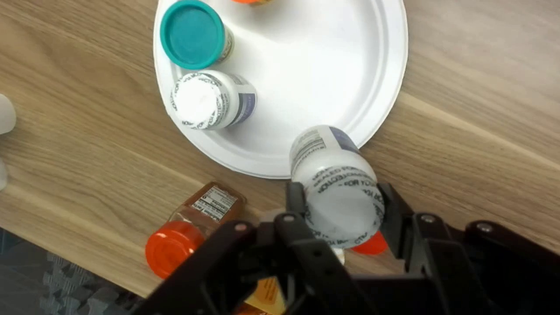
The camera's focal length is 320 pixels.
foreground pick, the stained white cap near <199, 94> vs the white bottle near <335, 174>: The white bottle
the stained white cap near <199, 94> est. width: 4.1 centimetres
